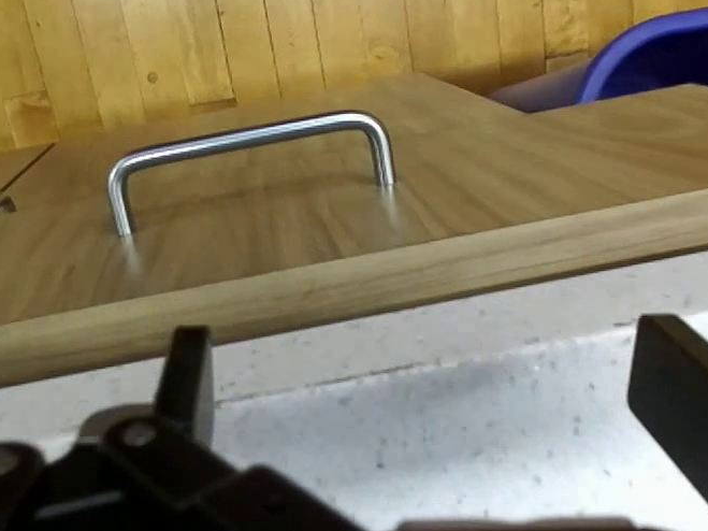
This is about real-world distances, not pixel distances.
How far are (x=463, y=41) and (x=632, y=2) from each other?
0.223m

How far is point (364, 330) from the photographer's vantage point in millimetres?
218

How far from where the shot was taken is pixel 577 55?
3.473ft

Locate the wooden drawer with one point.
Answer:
[247, 258]

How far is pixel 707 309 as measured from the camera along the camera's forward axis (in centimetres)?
20.5

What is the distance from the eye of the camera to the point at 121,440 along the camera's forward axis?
0.359 feet

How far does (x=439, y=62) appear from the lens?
3.381ft

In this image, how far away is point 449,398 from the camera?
0.199 m

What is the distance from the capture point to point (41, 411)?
20.1 centimetres

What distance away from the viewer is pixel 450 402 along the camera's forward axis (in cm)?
19.9

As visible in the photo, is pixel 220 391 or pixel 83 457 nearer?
pixel 83 457

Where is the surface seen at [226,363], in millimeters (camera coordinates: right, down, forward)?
(-35, 27, 212)

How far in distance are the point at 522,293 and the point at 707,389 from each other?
0.296 ft

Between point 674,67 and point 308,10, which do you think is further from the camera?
point 308,10

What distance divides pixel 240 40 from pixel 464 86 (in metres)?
0.299

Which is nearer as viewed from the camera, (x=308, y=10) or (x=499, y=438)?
(x=499, y=438)

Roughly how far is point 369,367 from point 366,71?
2.838 feet

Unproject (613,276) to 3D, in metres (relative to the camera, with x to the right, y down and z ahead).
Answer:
(0.072, 0.003, 0.229)
